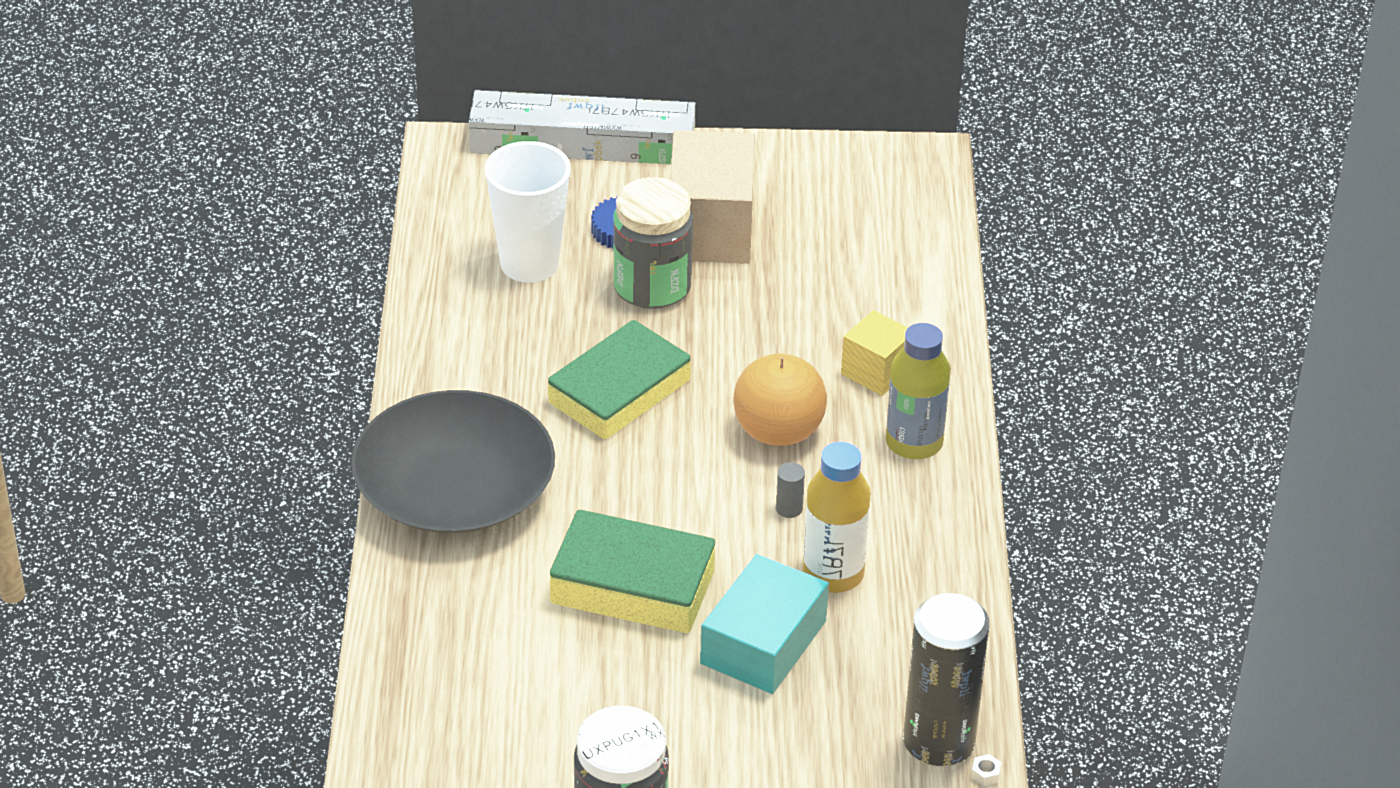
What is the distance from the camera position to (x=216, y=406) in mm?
3902

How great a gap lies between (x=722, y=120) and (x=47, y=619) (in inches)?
42.04

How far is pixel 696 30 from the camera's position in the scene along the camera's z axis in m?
3.036

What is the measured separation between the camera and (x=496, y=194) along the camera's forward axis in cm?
263.3

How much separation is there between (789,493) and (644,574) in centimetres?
14.9

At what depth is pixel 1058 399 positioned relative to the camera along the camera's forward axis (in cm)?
394.2

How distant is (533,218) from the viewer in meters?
2.639

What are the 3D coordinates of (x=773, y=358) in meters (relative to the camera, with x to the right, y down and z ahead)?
(0.058, -0.028, 2.531)

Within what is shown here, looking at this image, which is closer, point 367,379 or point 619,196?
point 619,196

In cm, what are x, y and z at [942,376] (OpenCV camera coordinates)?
(19.0, -1.4, 249.8)

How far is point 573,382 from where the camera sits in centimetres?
256.5

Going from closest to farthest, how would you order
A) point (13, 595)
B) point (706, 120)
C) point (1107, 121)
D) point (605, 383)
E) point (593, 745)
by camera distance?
point (593, 745) → point (605, 383) → point (706, 120) → point (13, 595) → point (1107, 121)

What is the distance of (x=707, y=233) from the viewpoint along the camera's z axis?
8.854 ft

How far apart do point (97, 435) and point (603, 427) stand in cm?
146.8

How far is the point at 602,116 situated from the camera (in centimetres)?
280.7

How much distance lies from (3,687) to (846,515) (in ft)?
4.899

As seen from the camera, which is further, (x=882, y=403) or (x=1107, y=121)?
(x=1107, y=121)
